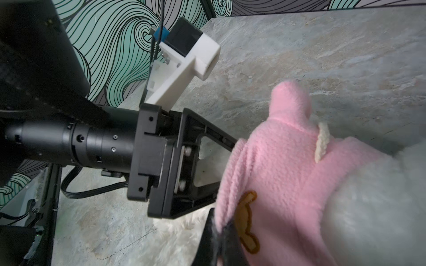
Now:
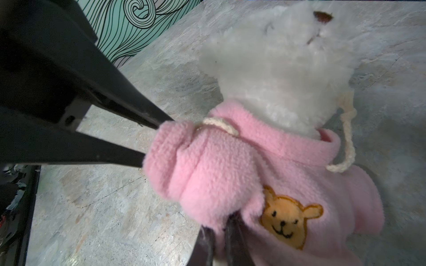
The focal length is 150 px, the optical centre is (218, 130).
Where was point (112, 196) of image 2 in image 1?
[135, 246]
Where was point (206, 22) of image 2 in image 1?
[217, 41]
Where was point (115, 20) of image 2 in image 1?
[127, 46]
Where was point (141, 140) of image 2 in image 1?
hidden
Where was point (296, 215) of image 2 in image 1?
out of view
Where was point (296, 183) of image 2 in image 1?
out of view
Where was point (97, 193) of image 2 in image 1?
[117, 241]
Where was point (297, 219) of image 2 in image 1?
out of view
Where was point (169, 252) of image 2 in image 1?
out of view
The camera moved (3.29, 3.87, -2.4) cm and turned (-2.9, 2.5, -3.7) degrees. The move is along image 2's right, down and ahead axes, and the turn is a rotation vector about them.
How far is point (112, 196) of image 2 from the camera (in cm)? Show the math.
Match in image 1: (135, 246)
Lens distortion: small, but non-square pixels can throw off triangulation
Depth ~ 24.5 cm
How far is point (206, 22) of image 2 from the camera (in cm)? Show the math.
Match in image 1: (217, 41)
Lens distortion: small, but non-square pixels can throw off triangulation
Depth ~ 47.5 cm
